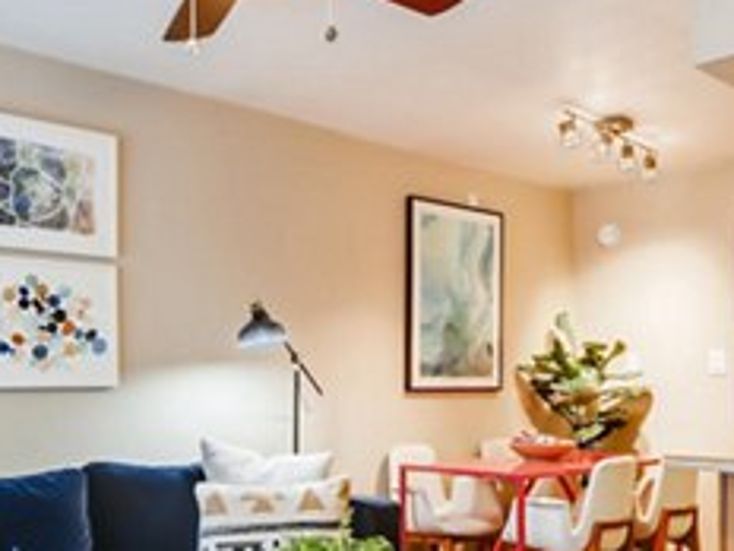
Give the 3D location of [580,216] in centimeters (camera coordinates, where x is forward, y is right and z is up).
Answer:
(603, 141, 35)

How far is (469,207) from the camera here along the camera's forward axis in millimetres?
5365

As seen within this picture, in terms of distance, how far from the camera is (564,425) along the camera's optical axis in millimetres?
5565

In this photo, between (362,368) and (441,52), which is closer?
(441,52)

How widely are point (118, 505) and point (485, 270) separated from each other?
2.85 m

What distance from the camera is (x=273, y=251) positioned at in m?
4.32

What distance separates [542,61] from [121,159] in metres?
1.78

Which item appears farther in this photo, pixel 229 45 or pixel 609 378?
pixel 609 378

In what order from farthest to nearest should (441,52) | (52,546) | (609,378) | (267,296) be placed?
(609,378), (267,296), (441,52), (52,546)

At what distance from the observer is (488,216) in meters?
5.46

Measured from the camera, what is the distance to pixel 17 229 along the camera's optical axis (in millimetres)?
3384

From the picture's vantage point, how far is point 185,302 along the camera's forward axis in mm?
3918

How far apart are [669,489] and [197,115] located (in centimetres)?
284

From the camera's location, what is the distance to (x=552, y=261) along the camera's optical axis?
19.4 feet

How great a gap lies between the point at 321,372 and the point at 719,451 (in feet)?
8.06

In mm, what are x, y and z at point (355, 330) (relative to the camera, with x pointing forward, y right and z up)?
(4681, -68, -315)

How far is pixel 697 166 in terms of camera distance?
539cm

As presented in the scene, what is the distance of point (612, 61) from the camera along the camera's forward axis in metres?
3.73

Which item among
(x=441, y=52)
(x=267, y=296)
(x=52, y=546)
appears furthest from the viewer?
(x=267, y=296)

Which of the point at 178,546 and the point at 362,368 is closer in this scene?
the point at 178,546

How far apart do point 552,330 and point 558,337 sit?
150 millimetres

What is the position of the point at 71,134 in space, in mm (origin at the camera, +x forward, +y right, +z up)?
(3604, -1202, 549)

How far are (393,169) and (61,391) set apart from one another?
229cm
